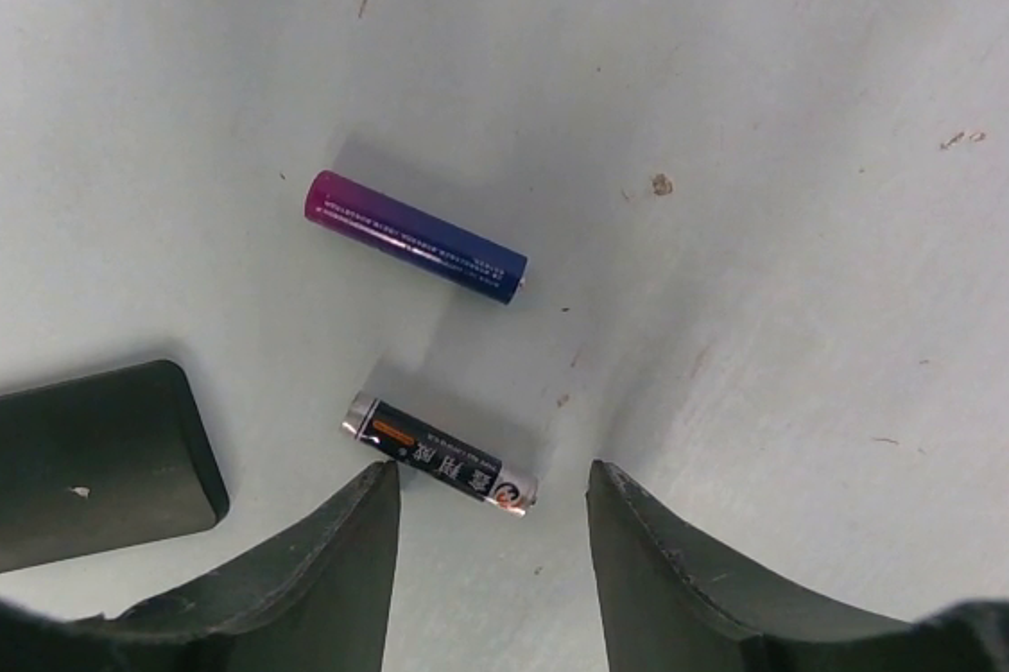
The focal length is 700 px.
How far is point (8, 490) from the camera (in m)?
0.145
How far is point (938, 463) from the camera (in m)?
0.152
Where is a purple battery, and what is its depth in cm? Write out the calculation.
Location: (348, 206)
Opposite edges: (310, 192), (521, 283)
Span in pixels = √((521 − 310)² + (283 − 192)²) = 230 px
Actual span ≈ 4.2 cm
Depth = focal length × actual span ÷ span in pixels = 700 × 4.2 ÷ 230 = 12.8 cm
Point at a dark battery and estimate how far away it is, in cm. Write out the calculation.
Location: (379, 425)
Opposite edges: (348, 410), (534, 503)
Span in pixels = √((534 − 348)² + (503 − 410)²) = 208 px
Actual span ≈ 4.4 cm
Depth = focal length × actual span ÷ span in pixels = 700 × 4.4 ÷ 208 = 14.8 cm
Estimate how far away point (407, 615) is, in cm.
16.3
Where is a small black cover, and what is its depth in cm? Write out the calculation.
Location: (81, 466)
Opposite edges: (56, 383), (94, 551)
Span in pixels = √((94 − 56)² + (551 − 383)²) = 172 px
Actual span ≈ 3.8 cm
Depth = focal length × actual span ÷ span in pixels = 700 × 3.8 ÷ 172 = 15.5 cm
